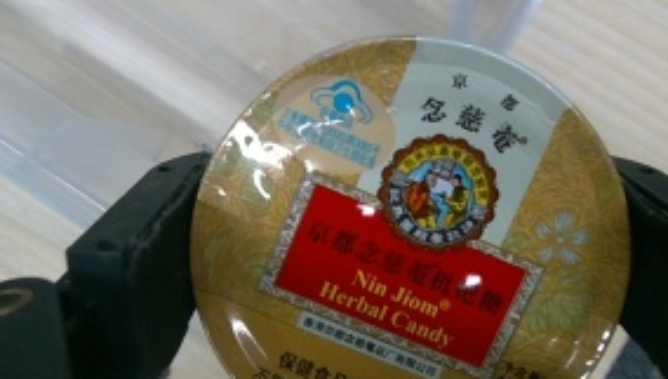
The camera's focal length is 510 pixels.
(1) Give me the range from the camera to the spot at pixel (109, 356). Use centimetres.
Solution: 6.8 centimetres
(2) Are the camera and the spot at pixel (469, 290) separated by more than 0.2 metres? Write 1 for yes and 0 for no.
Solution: 0
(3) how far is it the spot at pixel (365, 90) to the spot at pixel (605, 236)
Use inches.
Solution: 1.5 inches
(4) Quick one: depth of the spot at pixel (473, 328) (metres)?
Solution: 0.071 metres
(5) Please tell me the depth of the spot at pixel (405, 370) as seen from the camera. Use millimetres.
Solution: 72 millimetres
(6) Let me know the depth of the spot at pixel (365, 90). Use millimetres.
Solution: 67 millimetres
